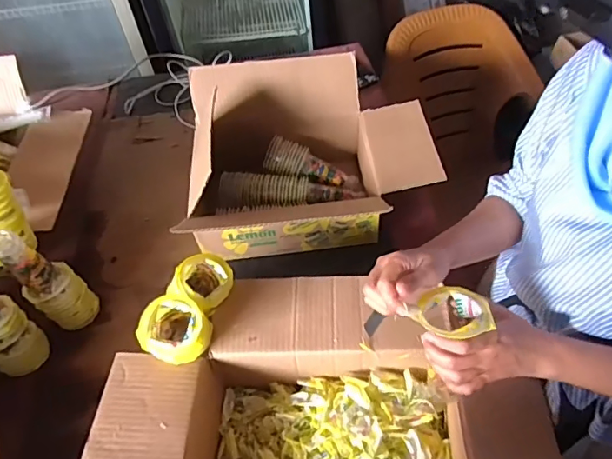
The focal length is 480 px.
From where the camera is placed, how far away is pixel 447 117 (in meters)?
1.510

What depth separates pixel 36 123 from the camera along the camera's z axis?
101.0 cm

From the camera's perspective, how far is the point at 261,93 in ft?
3.153

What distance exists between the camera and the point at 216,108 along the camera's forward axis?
947 mm

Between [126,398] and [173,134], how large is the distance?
0.715m

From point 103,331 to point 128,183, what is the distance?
1.162 ft

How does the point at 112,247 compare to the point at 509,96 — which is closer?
the point at 112,247

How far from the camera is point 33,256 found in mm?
754

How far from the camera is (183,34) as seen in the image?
152.5 centimetres

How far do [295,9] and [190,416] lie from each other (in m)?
1.366

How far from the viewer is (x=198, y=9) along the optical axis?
5.124ft

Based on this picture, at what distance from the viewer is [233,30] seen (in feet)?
4.956

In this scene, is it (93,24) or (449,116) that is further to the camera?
(449,116)

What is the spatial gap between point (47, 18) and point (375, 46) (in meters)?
1.035

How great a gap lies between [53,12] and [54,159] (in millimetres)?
566

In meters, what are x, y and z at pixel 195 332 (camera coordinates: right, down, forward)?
(-0.135, 0.126, 0.599)

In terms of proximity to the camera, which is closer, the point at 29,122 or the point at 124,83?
the point at 29,122

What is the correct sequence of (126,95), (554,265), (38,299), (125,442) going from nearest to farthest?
(554,265), (125,442), (38,299), (126,95)

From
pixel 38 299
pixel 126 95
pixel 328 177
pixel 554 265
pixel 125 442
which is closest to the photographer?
pixel 554 265

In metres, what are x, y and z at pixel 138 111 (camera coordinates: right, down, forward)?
(-0.420, -0.297, 1.241)

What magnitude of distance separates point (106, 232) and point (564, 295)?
2.737 feet

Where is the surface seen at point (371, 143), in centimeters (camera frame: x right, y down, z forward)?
(12.3, -16.0, 90.1)

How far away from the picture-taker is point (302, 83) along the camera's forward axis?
95.9cm
